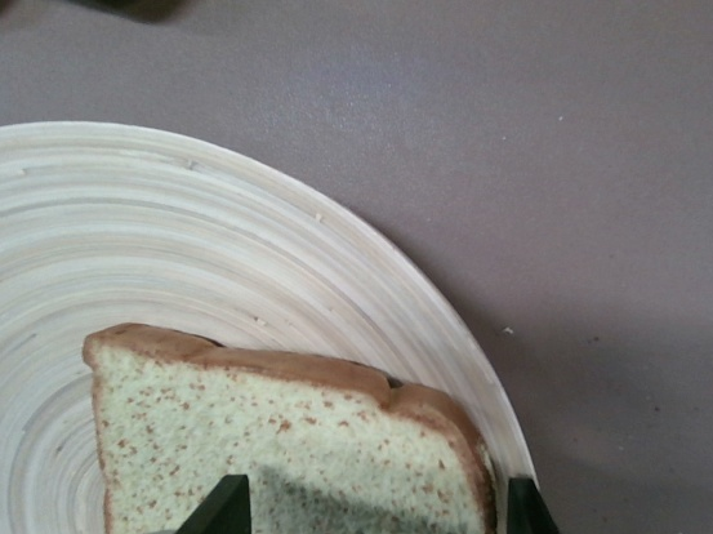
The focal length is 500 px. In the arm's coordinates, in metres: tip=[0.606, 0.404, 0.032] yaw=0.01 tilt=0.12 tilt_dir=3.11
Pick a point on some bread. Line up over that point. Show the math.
Bread: pixel (368, 470)
Where the gripper would land: (383, 493)
Error right in the picture ≈ -0.002 m
Error up in the picture ≈ 0.013 m
Picture right, in the arm's axes = (cos(yaw), sin(yaw)) = (cos(0.01), sin(0.01)) = (1.000, 0.010)
Picture up, in the arm's axes = (-sin(yaw), cos(yaw)) = (-0.010, 1.000)
Move = error right * picture right + error up * picture up = -0.002 * (1.000, 0.010) + 0.013 * (-0.010, 1.000) = (-0.002, 0.013) m
New position = tip + move = (0.606, 0.404) + (-0.002, 0.013) = (0.604, 0.417) m
Distance to move = sqrt((-0.002)^2 + 0.013^2) = 0.013 m
Lined up before moving (within 0.02 m)? 0.013 < 0.02, so yes
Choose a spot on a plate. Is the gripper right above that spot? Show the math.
Plate: pixel (136, 225)
Where the gripper would land: (383, 493)
Error right in the picture ≈ -0.080 m
Error up in the picture ≈ 0.089 m
Picture right, in the arm's axes = (cos(yaw), sin(yaw)) = (cos(0.01), sin(0.01)) = (1.000, 0.010)
Picture up, in the arm's axes = (-sin(yaw), cos(yaw)) = (-0.010, 1.000)
Move = error right * picture right + error up * picture up = -0.080 * (1.000, 0.010) + 0.089 * (-0.010, 1.000) = (-0.081, 0.088) m
New position = tip + move = (0.606, 0.404) + (-0.081, 0.088) = (0.525, 0.492) m
Distance to move = sqrt((-0.081)^2 + 0.088^2) = 0.120 m
Lined up (within 0.02 m)? 0.120 >= 0.02, so no
